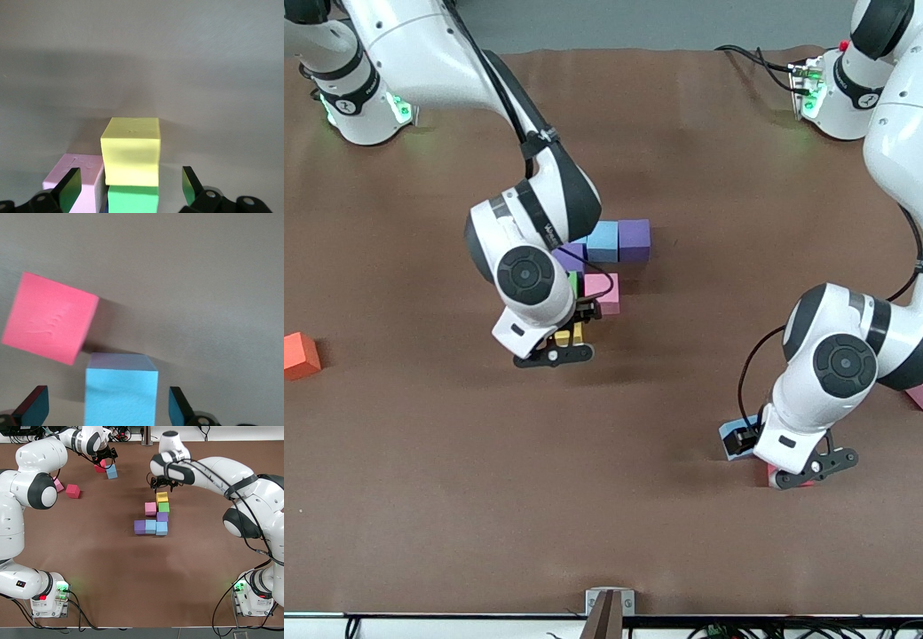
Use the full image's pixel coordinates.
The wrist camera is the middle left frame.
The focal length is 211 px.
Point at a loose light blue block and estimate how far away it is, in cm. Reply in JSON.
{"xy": [119, 402], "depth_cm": 17.7}
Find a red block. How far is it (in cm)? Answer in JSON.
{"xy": [50, 317], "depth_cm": 17.0}
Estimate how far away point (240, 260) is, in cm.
23.5
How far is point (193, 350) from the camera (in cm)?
24.0
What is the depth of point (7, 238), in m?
0.220
